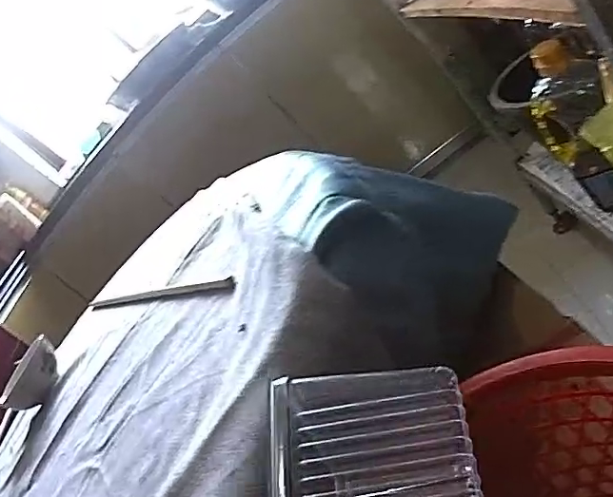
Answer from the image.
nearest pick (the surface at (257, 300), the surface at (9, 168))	the surface at (257, 300)
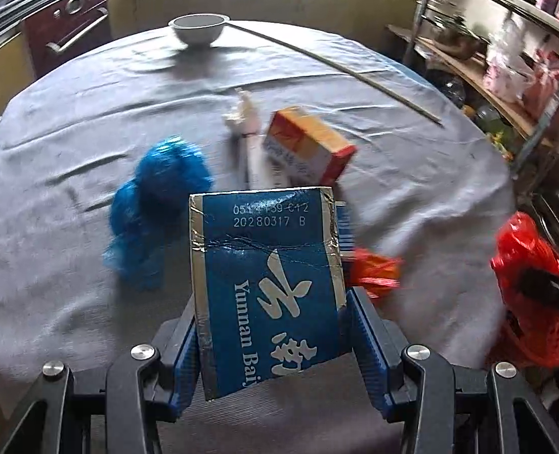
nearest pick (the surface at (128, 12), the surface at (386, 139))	the surface at (386, 139)
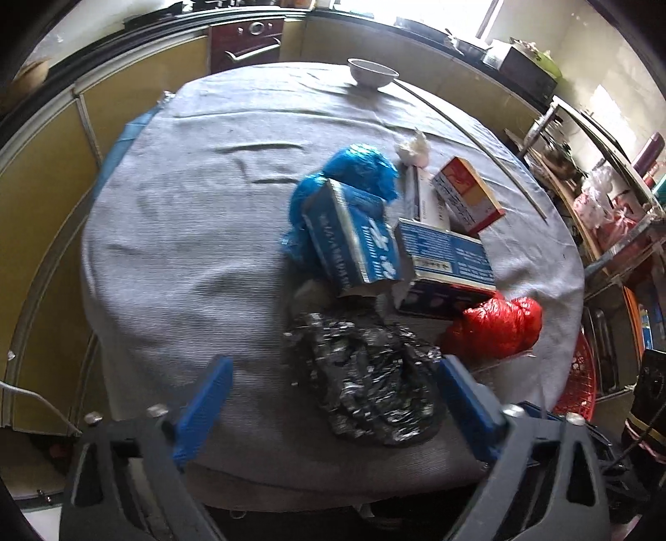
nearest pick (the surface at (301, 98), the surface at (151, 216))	the surface at (151, 216)
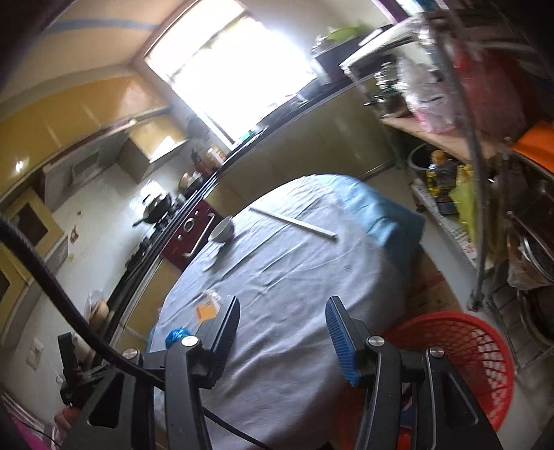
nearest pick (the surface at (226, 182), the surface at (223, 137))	the surface at (226, 182)
